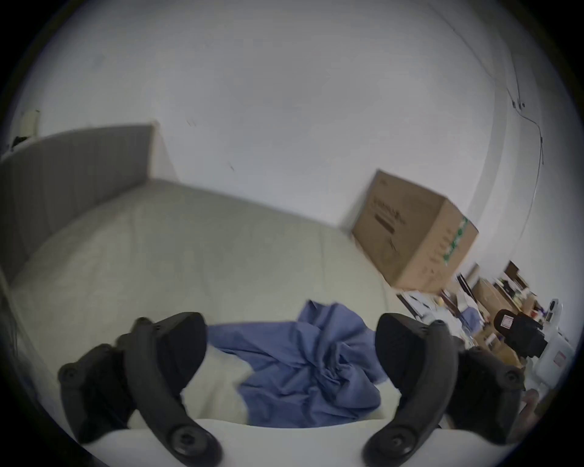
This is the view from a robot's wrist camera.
the point at 325,375 distance from viewpoint - 28 cm
the point at 369,305 depth - 56 cm
farther target (the point at 351,275, the point at 313,167) - the point at 313,167
the point at 347,303/the point at 266,196 farther from lens - the point at 266,196
the point at 265,92 range from camera - 77 cm
